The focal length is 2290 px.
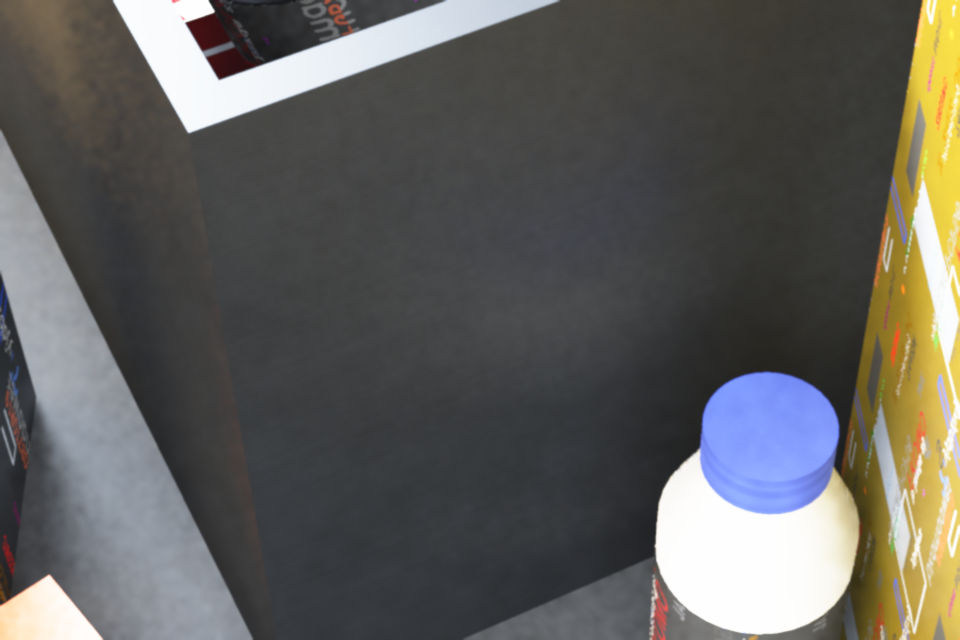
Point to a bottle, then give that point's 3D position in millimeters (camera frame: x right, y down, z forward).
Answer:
[757, 521], at (62, 45, 510)

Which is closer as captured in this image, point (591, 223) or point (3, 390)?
point (591, 223)

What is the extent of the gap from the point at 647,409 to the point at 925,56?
0.146 meters

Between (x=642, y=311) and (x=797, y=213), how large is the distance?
0.043m

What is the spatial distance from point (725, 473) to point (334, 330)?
91mm

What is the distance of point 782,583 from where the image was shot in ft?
1.698

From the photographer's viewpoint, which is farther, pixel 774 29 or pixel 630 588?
pixel 630 588

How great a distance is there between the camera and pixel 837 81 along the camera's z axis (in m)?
0.511

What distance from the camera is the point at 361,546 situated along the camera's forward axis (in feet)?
1.833

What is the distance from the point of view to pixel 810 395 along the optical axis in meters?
0.511

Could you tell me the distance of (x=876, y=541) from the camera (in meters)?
0.541

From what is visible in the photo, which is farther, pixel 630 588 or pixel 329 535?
pixel 630 588

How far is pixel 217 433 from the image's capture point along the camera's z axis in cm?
53.7

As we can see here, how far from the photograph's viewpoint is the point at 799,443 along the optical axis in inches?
19.81

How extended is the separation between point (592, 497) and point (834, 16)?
0.156m

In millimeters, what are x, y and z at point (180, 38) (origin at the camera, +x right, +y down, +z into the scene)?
(-58, -55, 446)

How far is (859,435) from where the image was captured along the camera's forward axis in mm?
554

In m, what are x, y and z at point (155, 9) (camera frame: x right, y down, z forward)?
(-0.064, -0.061, 0.451)
